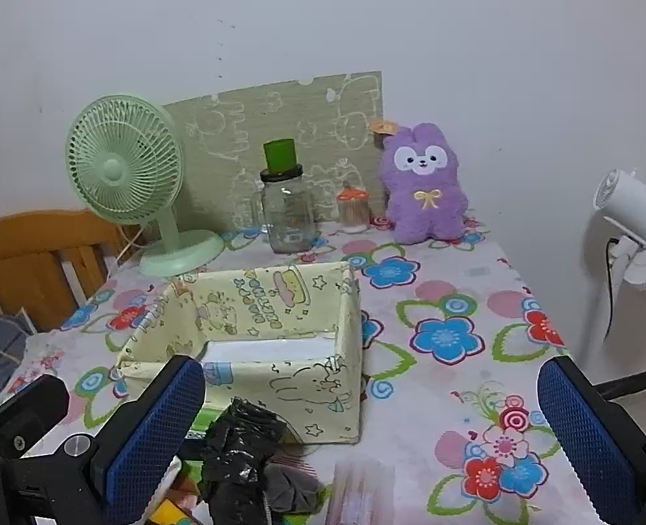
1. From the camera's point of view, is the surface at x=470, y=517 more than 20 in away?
nope
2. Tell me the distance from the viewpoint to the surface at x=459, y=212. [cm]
62.2 cm from the camera.
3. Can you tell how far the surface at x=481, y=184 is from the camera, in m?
Roughly 0.730 m from the viewpoint.
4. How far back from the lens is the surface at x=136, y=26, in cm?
I'd estimate 64.1 cm.
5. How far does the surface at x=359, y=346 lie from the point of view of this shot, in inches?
I'd say 14.4 in.
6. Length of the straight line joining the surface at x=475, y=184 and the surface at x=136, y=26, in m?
Close to 0.762 m.
